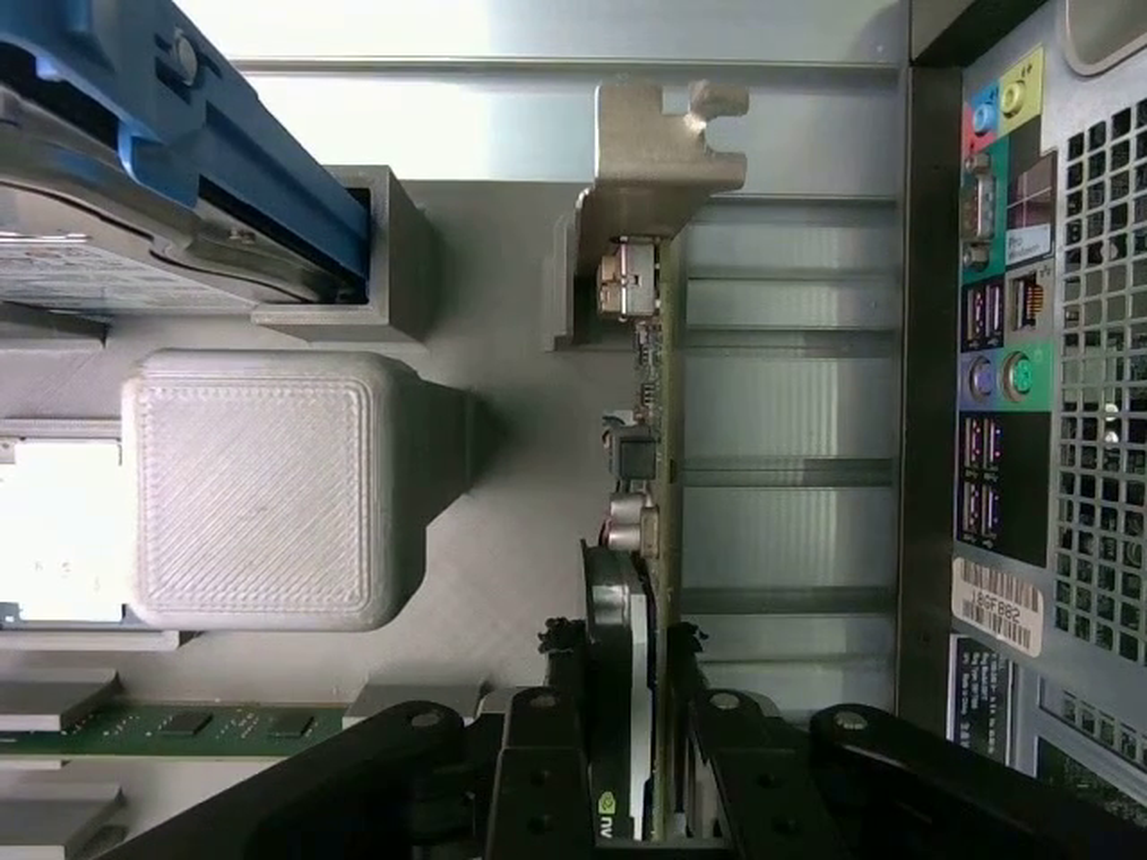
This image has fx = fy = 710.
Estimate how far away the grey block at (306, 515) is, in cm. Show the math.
Real size ≈ 2.8 cm
Edge pixels: (306, 352), (306, 631)
Size in the image = 631 - 352 = 279 px
Distance from the camera = focal length * real size / size in the image = 710 * 2.8 / 279 = 7.1 cm
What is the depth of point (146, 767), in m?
0.213
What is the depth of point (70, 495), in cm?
19.3
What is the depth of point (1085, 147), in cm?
15.2
